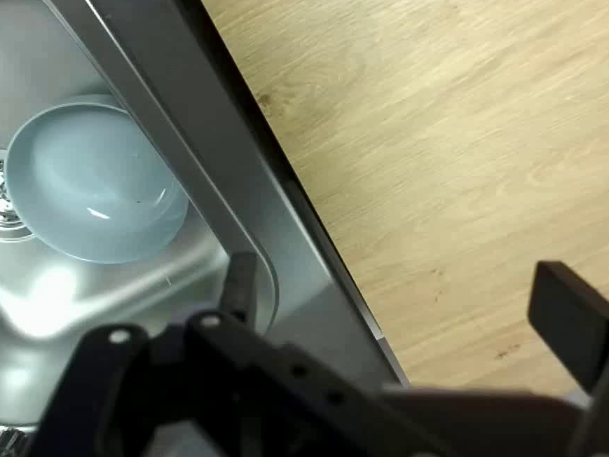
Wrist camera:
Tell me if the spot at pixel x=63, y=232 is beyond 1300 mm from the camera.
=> No.
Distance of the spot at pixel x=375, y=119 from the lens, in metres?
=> 0.489 m.
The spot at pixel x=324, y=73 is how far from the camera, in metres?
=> 0.463 m.
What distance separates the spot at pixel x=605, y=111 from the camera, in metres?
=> 0.513 m.
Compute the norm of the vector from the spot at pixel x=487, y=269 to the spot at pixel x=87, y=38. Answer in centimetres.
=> 46.9 cm.
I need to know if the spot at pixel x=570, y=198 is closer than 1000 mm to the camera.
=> Yes.
